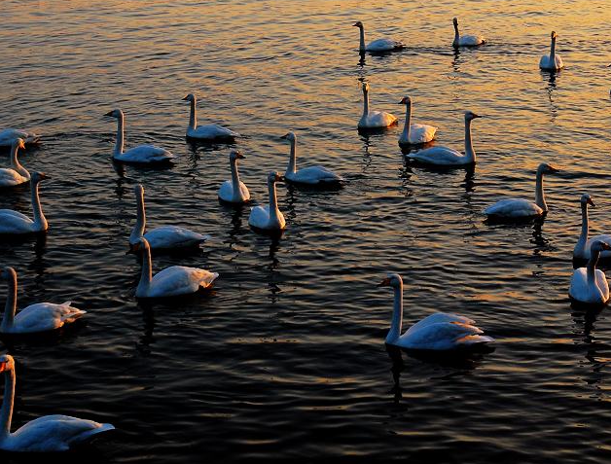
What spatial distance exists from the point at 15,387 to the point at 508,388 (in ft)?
26.6

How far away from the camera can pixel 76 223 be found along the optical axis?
1080 inches

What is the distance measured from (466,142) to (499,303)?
10.2 metres

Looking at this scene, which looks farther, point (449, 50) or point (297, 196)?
point (449, 50)

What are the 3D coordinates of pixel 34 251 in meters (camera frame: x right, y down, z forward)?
(-6.10, 0.44, 25.62)

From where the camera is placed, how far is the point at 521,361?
19.7m

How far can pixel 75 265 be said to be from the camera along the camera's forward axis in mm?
24778

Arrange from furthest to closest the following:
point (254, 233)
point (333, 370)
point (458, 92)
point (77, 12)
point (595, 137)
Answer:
1. point (77, 12)
2. point (458, 92)
3. point (595, 137)
4. point (254, 233)
5. point (333, 370)

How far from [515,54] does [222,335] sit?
2803 centimetres

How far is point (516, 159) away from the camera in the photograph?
32093 millimetres

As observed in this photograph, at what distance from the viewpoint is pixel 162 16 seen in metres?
52.9

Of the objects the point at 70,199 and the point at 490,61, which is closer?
the point at 70,199

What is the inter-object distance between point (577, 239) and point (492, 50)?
22.3m

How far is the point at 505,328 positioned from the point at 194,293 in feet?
20.9

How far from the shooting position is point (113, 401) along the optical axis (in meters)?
18.6

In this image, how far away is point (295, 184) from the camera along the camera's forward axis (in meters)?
30.0

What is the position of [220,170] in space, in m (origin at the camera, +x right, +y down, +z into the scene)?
(-2.38, -1.72, 31.65)

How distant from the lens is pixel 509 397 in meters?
18.5

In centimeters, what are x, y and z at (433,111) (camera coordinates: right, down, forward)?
(430, -406, 3772)

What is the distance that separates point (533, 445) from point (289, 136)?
14926 mm

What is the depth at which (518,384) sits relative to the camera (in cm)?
1886

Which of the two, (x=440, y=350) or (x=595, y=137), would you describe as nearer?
(x=440, y=350)

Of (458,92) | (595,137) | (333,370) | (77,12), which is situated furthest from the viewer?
(77,12)
